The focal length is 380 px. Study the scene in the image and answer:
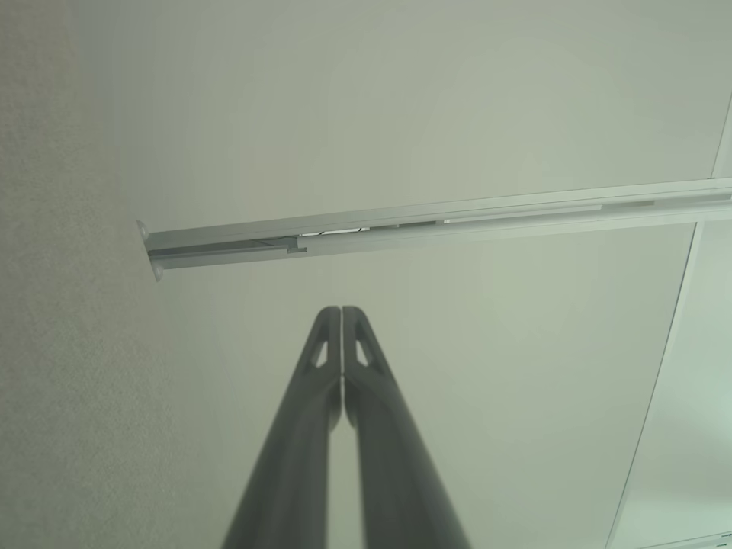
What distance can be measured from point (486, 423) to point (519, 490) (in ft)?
0.692

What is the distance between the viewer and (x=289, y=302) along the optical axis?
0.642 meters

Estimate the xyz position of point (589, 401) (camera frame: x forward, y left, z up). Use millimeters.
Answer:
(740, -430, -246)

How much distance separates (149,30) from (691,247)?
2.928 feet

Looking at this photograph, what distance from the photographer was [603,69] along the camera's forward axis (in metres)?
0.542

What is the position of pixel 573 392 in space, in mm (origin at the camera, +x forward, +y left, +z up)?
(729, -394, -225)

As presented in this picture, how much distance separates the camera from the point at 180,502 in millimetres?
328

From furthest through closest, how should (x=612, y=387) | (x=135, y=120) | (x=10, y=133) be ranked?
(x=612, y=387)
(x=135, y=120)
(x=10, y=133)

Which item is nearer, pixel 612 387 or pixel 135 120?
pixel 135 120

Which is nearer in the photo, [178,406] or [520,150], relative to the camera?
[178,406]

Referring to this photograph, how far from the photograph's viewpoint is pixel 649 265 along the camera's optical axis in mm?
634

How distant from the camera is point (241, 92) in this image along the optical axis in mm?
522

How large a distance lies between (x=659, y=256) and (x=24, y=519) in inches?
31.80

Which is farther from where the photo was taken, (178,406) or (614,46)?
(614,46)

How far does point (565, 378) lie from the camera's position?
71.6 cm

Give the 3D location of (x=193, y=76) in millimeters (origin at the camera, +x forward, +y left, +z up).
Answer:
(506, 245, 280)

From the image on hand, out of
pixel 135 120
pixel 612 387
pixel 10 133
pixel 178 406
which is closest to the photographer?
pixel 10 133

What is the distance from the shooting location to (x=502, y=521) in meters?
0.868

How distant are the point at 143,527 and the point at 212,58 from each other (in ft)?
1.783

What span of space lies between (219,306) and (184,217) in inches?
6.39

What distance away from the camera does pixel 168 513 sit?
0.298m

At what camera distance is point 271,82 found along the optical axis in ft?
1.711

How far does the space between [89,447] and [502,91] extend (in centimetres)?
61.7
